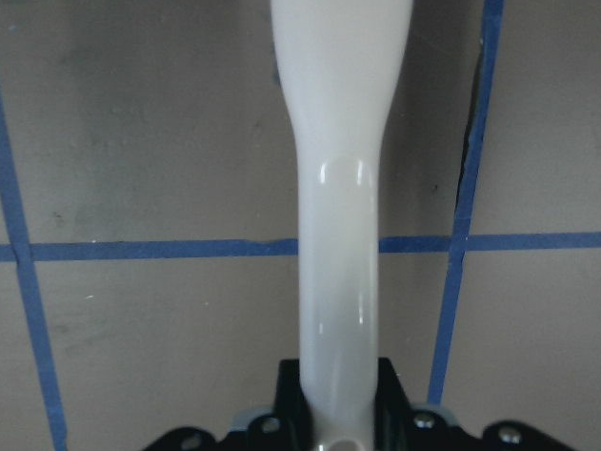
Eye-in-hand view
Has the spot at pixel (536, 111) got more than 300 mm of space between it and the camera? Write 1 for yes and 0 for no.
0

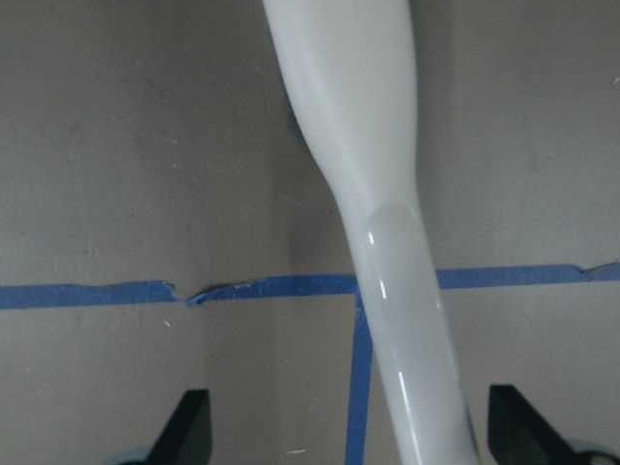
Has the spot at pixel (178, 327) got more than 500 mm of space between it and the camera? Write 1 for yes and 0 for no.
0

